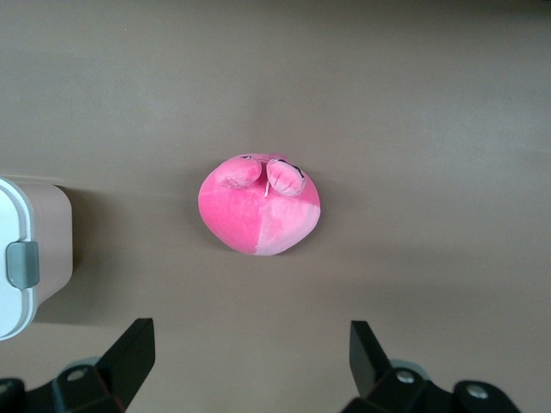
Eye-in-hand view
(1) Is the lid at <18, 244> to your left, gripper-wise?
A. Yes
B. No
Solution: A. Yes
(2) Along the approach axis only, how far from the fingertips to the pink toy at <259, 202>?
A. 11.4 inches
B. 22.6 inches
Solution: A. 11.4 inches
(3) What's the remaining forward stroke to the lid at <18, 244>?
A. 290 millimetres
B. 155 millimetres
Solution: A. 290 millimetres
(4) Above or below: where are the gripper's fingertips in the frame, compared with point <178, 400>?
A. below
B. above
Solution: B. above
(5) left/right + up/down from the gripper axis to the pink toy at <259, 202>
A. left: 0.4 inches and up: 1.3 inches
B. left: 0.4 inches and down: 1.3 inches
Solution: A. left: 0.4 inches and up: 1.3 inches
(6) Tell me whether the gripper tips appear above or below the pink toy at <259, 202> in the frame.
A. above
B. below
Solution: B. below
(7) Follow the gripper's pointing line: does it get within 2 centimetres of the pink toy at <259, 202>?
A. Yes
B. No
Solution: B. No
